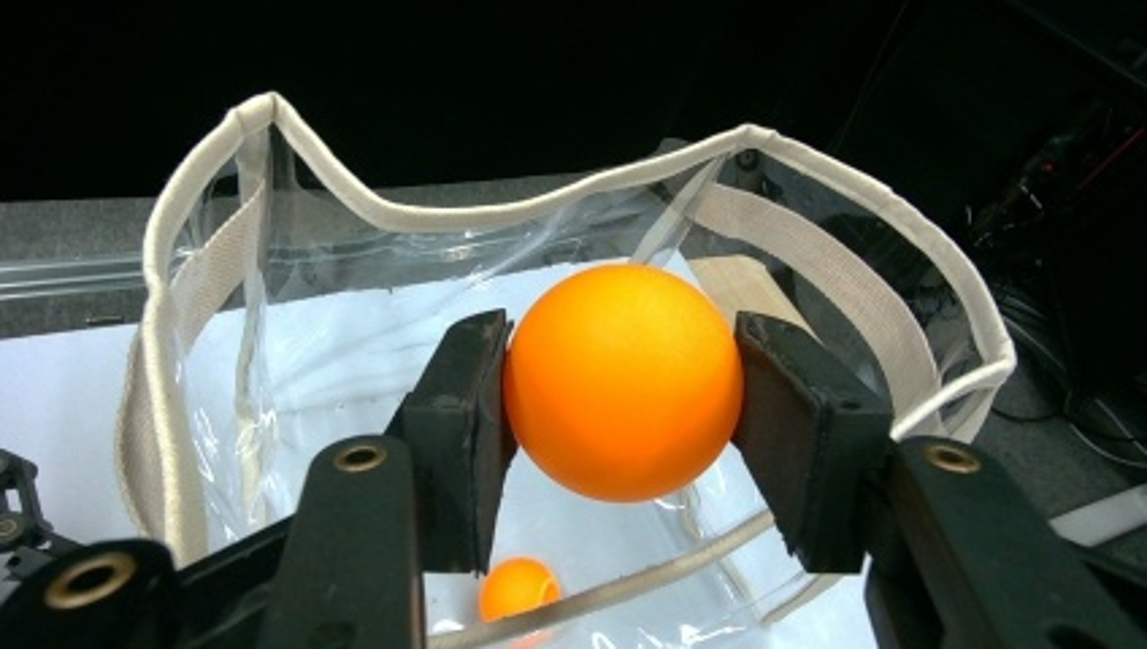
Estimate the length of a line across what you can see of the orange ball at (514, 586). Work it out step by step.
Real size ~ 3.6 cm
Endpoints: (481, 598), (552, 574)
Size in pixels = sqrt((552 - 481)**2 + (598 - 574)**2) = 75 px
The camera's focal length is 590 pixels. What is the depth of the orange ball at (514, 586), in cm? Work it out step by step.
Distance from the camera = focal length * real size / size in pixels = 590 * 3.6 / 75 = 28.3 cm
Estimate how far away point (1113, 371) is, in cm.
129.3
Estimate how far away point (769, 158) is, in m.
0.266
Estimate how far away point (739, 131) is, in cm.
24.5
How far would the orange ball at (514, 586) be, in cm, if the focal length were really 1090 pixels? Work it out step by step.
Distance from the camera = focal length * real size / size in pixels = 1090 * 3.6 / 75 = 52.3 cm
